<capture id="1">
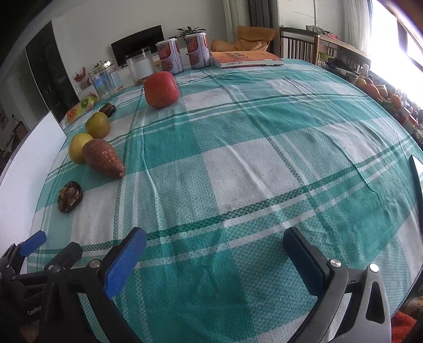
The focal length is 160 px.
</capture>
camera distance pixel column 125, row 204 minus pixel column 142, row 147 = -2.1 inches
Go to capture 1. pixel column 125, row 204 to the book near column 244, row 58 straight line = 19.1 inches
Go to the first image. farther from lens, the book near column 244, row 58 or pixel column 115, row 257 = the book near column 244, row 58
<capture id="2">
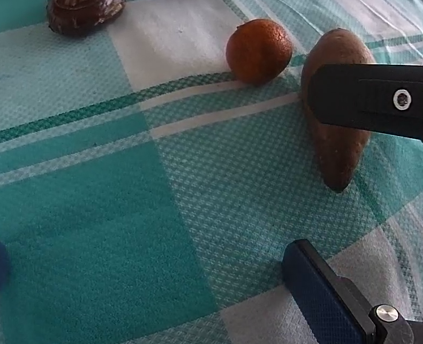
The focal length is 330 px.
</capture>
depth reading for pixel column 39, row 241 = 4.2 inches
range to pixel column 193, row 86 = 6.0 inches
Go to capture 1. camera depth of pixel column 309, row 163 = 5.8 inches
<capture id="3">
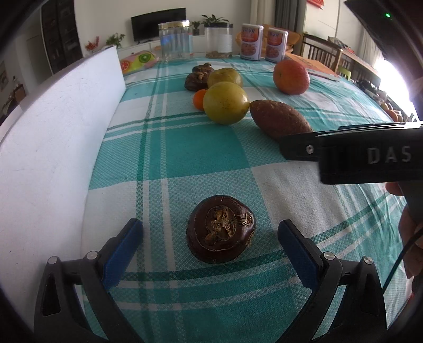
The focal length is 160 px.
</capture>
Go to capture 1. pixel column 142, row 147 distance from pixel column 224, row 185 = 5.0 inches
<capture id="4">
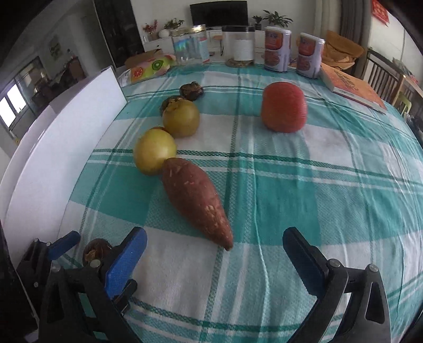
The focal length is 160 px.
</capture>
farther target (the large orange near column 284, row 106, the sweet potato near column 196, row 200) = the large orange
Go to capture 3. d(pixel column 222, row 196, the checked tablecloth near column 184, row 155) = 2.6 inches
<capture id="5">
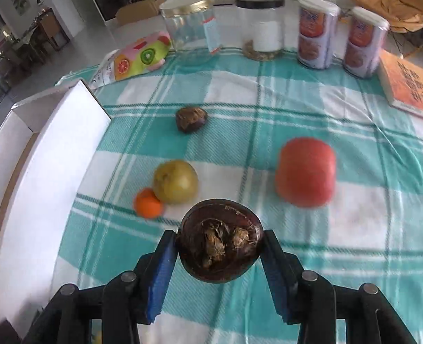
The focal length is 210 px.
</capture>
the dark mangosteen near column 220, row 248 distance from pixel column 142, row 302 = 1.8 inches
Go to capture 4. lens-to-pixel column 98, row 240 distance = 5.1 inches
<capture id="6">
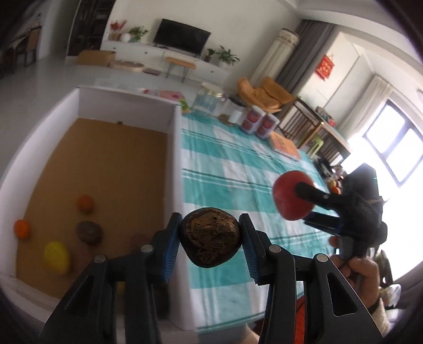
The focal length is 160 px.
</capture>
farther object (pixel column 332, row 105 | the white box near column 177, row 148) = pixel column 332, row 105
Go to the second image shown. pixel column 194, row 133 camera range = 5.5 inches
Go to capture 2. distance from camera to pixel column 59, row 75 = 5.7 inches
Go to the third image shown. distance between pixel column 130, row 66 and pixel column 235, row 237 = 17.6 inches
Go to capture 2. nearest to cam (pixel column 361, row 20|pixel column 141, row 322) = pixel column 141, row 322
